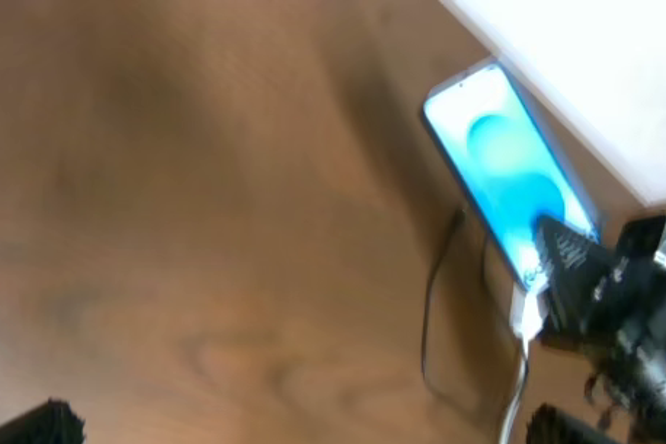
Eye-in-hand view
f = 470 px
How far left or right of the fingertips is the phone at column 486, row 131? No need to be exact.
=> 13cm right
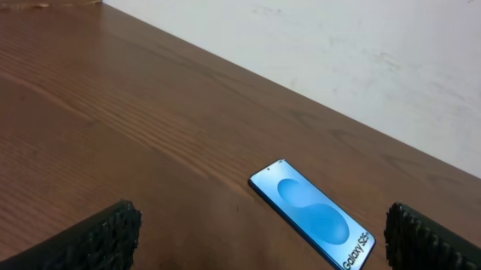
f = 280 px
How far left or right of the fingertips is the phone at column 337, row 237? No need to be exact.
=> 8cm right
